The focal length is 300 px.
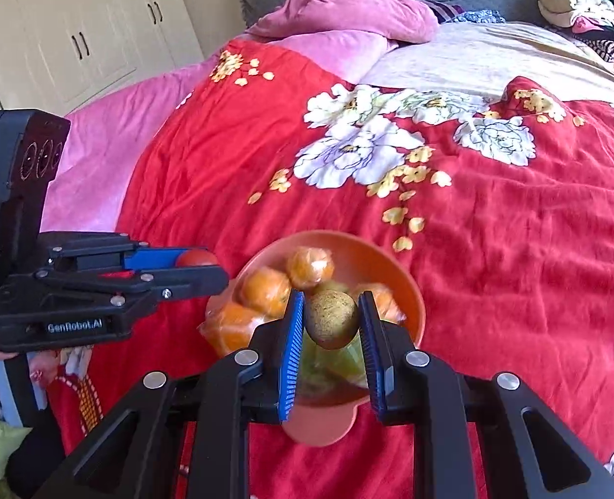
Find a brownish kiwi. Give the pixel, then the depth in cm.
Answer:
(333,319), 11.2 cm

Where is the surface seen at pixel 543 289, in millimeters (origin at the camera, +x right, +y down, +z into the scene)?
(164, 32, 163)

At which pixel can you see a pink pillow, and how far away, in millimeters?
(349, 13), 657 millimeters

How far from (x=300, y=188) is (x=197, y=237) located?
0.129m

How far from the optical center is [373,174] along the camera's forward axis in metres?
0.307

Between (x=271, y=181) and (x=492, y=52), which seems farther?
(x=492, y=52)

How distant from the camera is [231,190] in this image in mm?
368

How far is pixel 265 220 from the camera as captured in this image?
0.304 meters

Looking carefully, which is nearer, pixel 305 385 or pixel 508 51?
pixel 305 385

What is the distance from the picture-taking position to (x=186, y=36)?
213.4cm

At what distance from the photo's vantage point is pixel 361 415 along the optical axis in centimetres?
15.9

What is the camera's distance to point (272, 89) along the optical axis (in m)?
0.427

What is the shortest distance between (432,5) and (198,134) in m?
1.560

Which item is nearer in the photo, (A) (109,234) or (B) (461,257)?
(A) (109,234)

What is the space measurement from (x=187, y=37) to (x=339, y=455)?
3.095 meters

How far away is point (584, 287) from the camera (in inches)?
5.74

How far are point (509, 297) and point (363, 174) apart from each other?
195 mm

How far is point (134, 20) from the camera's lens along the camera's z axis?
1.640m

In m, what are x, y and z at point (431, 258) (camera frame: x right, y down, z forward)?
(0.096, 0.008, 0.222)
